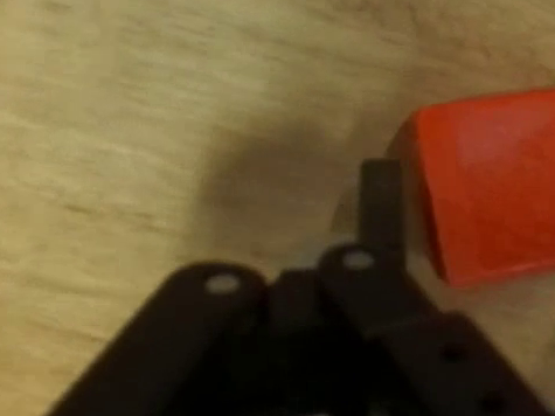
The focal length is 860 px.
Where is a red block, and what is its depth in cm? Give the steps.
Location: (539, 182)
Edge pixels: (517, 92), (554, 269)
Apparent span = √((554 − 517)² + (269 − 92)²) = 181 px
Actual span ≈ 3.2 cm
Depth = focal length × actual span ÷ apparent span = 860 × 3.2 ÷ 181 = 15.2 cm
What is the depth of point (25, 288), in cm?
17.9
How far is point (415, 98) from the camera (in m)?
0.17
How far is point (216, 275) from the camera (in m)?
0.12
